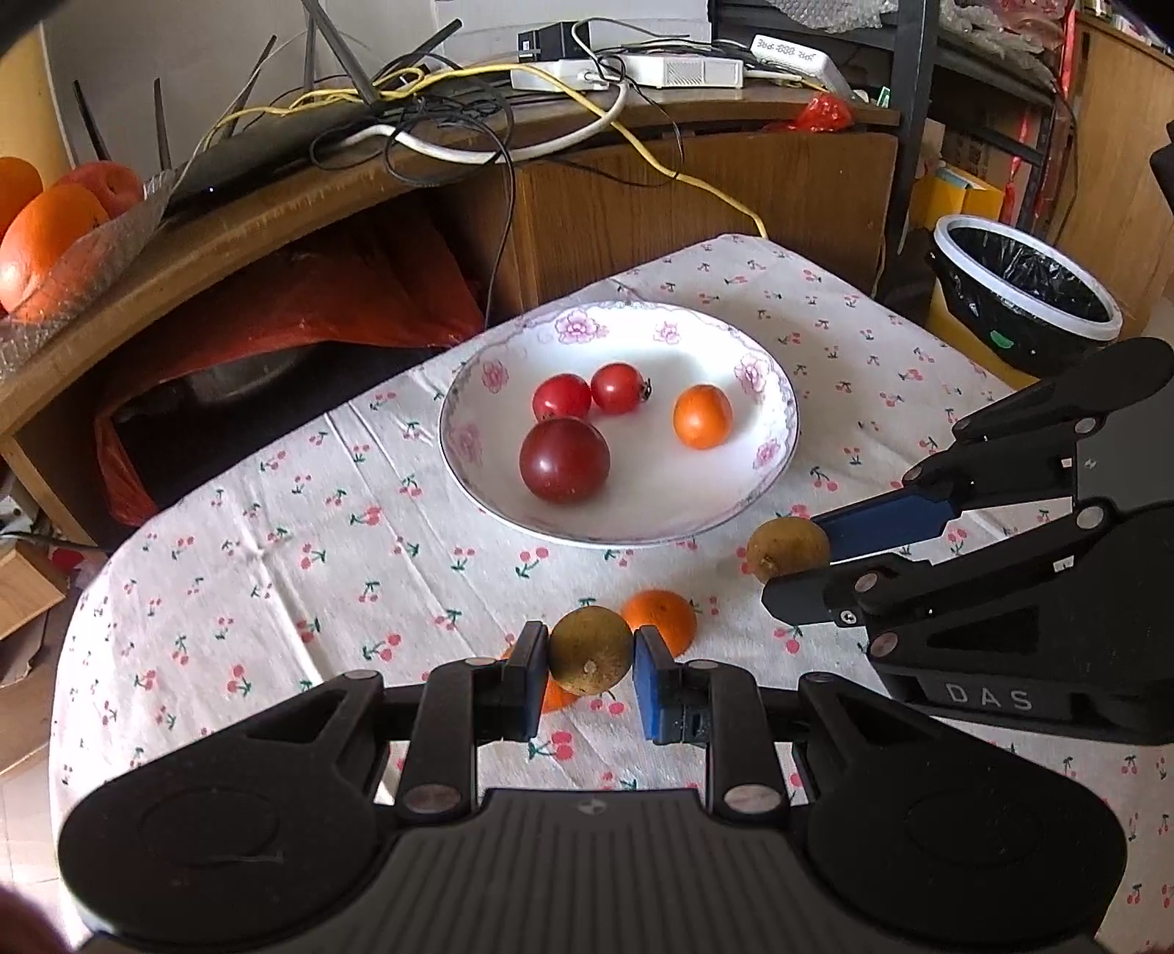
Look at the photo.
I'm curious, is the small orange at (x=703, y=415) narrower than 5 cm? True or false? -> True.
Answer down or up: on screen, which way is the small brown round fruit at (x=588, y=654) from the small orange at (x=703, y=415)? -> Down.
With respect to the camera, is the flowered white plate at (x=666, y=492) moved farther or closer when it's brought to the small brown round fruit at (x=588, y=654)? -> Closer.
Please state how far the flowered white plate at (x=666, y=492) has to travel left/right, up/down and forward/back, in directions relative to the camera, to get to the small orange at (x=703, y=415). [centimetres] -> Right 1.8 cm, then up 3.7 cm, then back 0.3 cm.
